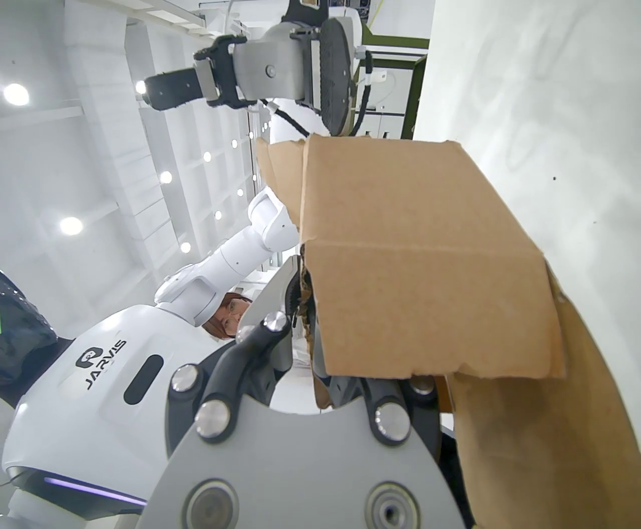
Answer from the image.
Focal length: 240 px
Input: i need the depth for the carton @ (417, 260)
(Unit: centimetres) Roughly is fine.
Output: approx. 7 cm
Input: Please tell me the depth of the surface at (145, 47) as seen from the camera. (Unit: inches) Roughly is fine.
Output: approx. 135 in
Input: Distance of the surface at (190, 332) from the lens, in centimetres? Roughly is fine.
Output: approx. 40 cm
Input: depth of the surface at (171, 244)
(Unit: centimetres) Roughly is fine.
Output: approx. 449 cm
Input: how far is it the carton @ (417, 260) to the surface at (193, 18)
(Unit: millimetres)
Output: approx. 5378 mm
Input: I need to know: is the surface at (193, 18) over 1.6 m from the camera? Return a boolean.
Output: true
